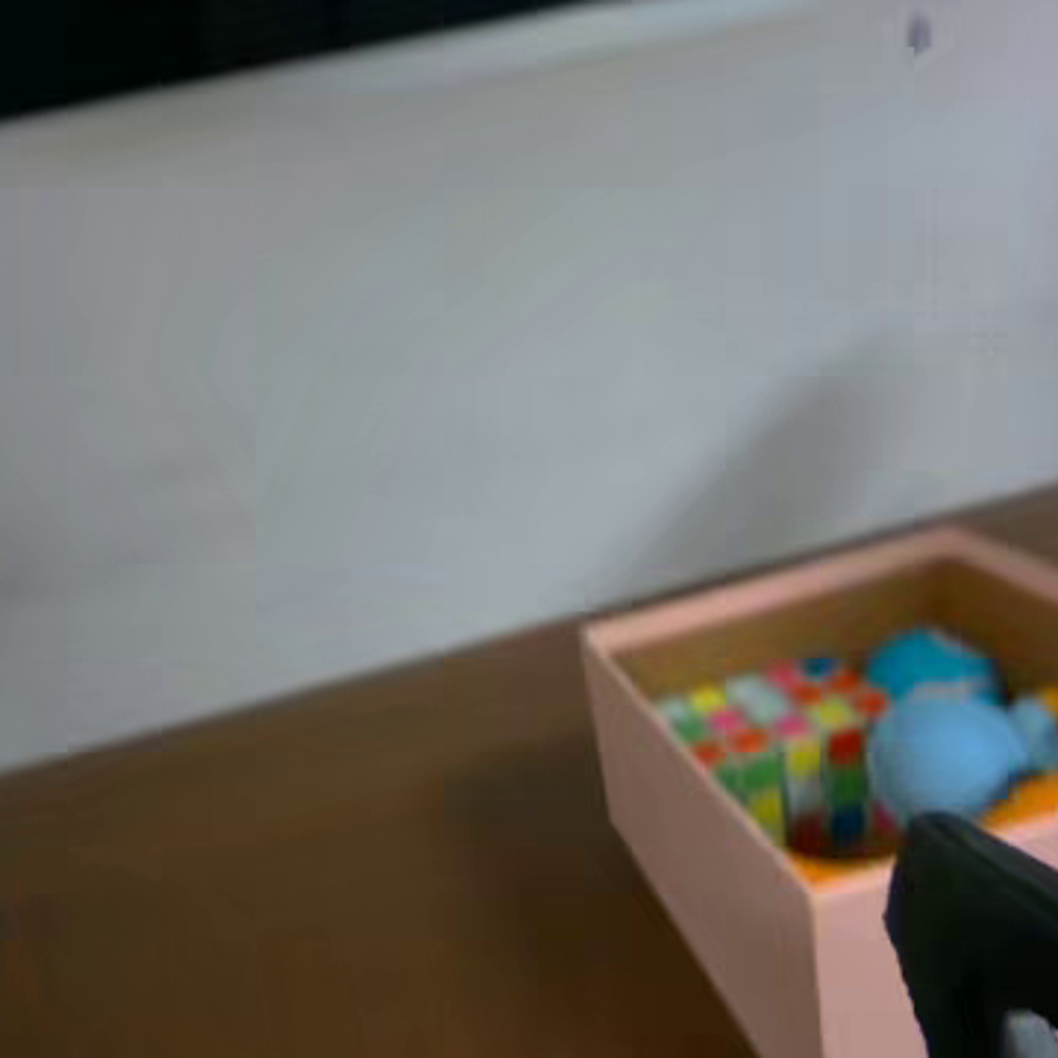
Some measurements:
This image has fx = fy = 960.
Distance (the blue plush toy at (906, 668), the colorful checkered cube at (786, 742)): 7.3cm
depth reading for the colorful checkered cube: 38.7cm
